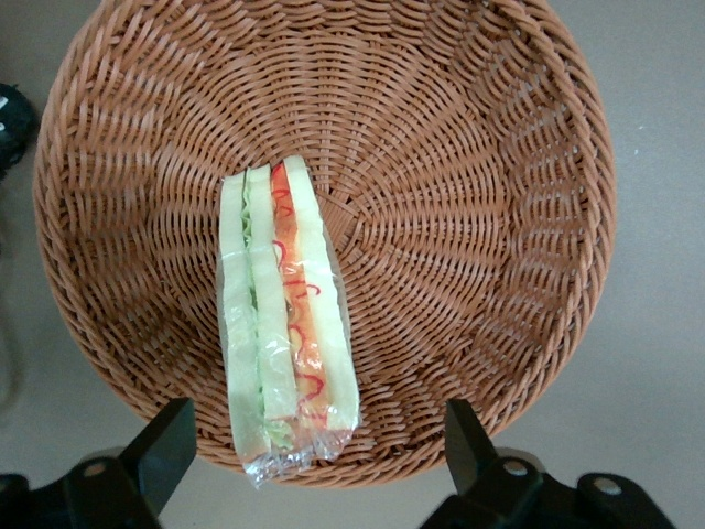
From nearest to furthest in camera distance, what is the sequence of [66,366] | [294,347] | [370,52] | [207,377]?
[294,347], [370,52], [207,377], [66,366]

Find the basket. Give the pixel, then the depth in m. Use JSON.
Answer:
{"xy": [496, 220], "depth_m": 0.251}

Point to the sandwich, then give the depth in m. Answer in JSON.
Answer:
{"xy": [281, 331], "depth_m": 0.172}

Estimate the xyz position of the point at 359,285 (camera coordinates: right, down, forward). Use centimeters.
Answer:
(0.3, 1.0, 26.2)

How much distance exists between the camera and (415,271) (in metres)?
0.26

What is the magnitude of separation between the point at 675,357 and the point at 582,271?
5.35 inches

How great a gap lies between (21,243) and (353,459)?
24.9cm

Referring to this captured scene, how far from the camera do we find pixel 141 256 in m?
0.26

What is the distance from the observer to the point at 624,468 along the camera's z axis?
299mm

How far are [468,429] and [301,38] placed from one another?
0.22 meters

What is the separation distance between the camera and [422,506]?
0.31 meters

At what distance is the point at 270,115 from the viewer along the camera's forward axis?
0.795 feet

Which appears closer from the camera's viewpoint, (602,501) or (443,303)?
(602,501)

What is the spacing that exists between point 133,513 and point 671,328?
0.32 meters

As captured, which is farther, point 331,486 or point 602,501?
point 331,486

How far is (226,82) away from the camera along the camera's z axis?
0.24 meters

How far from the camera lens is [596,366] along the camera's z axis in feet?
0.94

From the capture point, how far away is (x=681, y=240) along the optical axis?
269mm

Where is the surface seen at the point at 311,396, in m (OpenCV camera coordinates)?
(-0.017, 0.048, 0.162)
